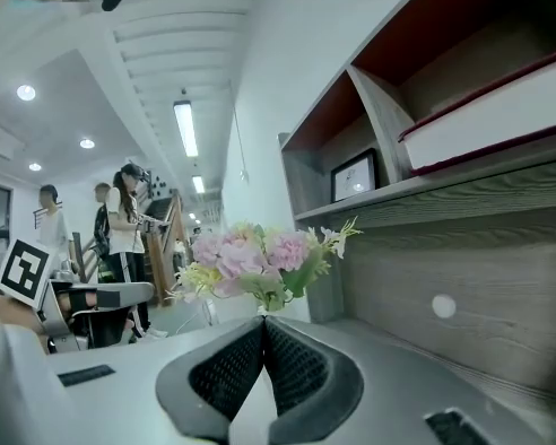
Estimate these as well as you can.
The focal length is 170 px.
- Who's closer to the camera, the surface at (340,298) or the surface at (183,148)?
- the surface at (340,298)
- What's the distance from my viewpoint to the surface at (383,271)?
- 0.360 m
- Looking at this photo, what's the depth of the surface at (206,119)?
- 2.086 m
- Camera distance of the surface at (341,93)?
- 0.274 m
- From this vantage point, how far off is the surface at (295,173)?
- 0.495 m
